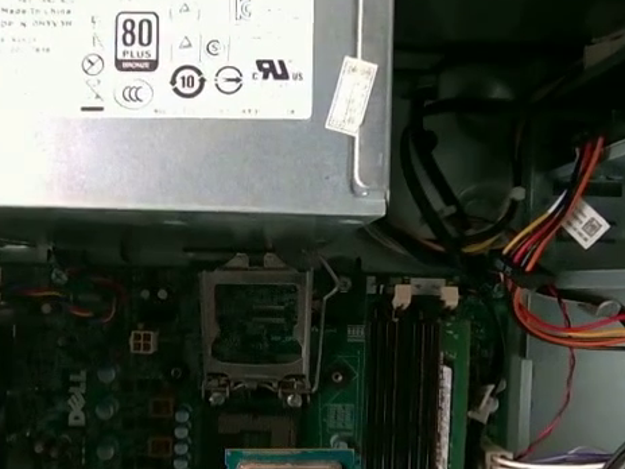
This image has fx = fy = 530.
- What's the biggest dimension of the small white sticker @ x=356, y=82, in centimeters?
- 1.5 centimeters
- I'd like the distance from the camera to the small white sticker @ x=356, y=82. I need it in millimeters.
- 107 millimeters
